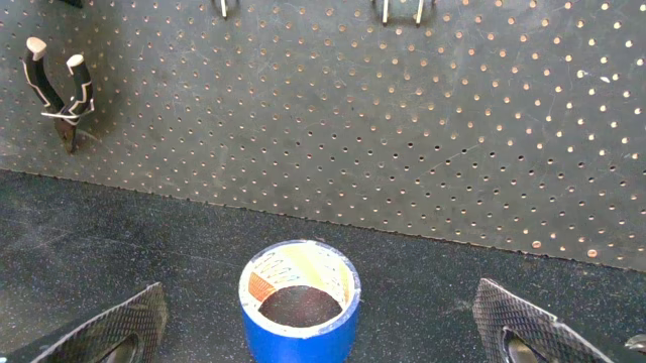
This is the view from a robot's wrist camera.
Find the distance between the spot at (x=346, y=334) and the camera. Measure in inches.
~8.9 inches
please estimate depth for the spot at (x=523, y=52)
Measure in inches.
~10.9 inches
What distance is the spot at (x=38, y=224) from the camera at (inches)?
~14.5 inches
How big is the depth gap between the spot at (x=48, y=54) and the spot at (x=125, y=318) (inches)?
~12.1 inches
Would the spot at (x=302, y=287) be more than 5.3 inches from the camera in this shot?
yep
Need depth of the spot at (x=455, y=59) from the camera. Measure in inches.
~11.4 inches
